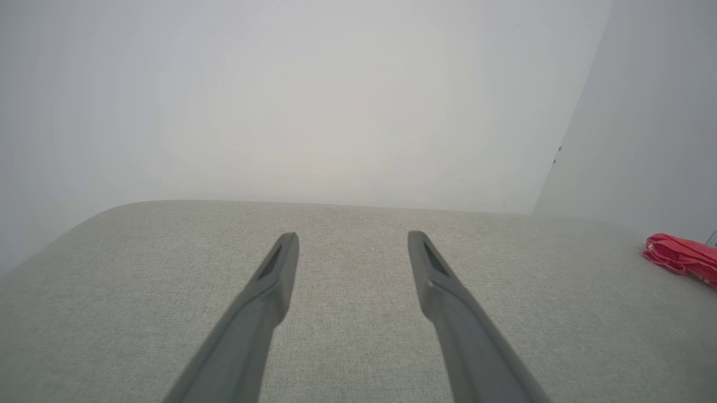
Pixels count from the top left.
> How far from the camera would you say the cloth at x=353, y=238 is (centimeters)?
About 40.0 centimeters
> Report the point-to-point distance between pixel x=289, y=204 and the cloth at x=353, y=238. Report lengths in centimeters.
About 16.9 centimeters
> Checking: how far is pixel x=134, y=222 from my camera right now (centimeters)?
About 41.8 centimeters
